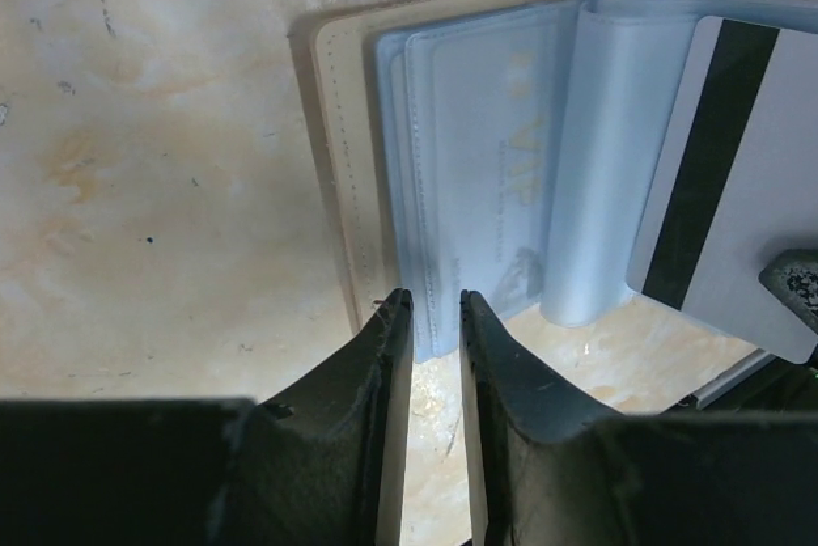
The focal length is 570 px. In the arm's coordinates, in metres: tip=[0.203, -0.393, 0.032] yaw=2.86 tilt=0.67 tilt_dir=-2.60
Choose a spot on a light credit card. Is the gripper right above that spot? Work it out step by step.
Light credit card: at (813, 153)
Where the gripper would land: (413, 284)
Error right in the picture ≈ 0.082 m
Error up in the picture ≈ 0.041 m
Picture right, in the arm's axes = (cos(yaw), sin(yaw)) = (cos(2.86), sin(2.86)) = (-0.961, 0.278)
Picture up, in the arm's axes = (-sin(yaw), cos(yaw)) = (-0.278, -0.961)
Move = error right × picture right + error up × picture up = 0.082 × (-0.961, 0.278) + 0.041 × (-0.278, -0.961) = (-0.090, -0.017) m
Target = tip + move = (0.203, -0.393) + (-0.090, -0.017) = (0.113, -0.410) m
Length of the move = √((-0.090)² + (-0.017)²) = 0.092 m
Lined up (within 0.02 m)? 0.092 ≥ 0.02, so no
